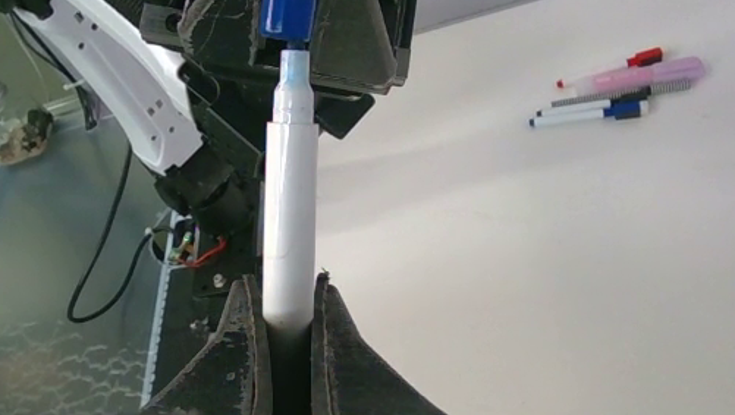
Prompt: Figure out whether the thin white stick pen at pixel [291, 214] or pixel [484, 226] is nearer the camera.
Options: pixel [484, 226] | the thin white stick pen at pixel [291, 214]
Response: the thin white stick pen at pixel [291, 214]

Prompt: Figure out whether pixel [480, 112] or pixel [701, 144] is nearer the camera.
Options: pixel [480, 112] | pixel [701, 144]
Response: pixel [701, 144]

Prompt: Figure out whether pixel [621, 223] or pixel [449, 166] is nearer the camera.
Options: pixel [449, 166] | pixel [621, 223]
Response: pixel [621, 223]

Prompt: Figure out whether pixel [269, 22] or pixel [348, 292] is nearer the camera.
Options: pixel [269, 22] | pixel [348, 292]
Response: pixel [269, 22]

Prompt: How far off is the thin white stick pen at pixel [291, 214] from pixel [449, 166]?
Options: 304 millimeters | 588 millimeters | 1138 millimeters
Response: 588 millimeters

Prompt: Please estimate how far pixel [621, 223] lies from pixel [348, 292].
Options: 849 millimeters | 143 millimeters | 259 millimeters | 469 millimeters
Response: 259 millimeters

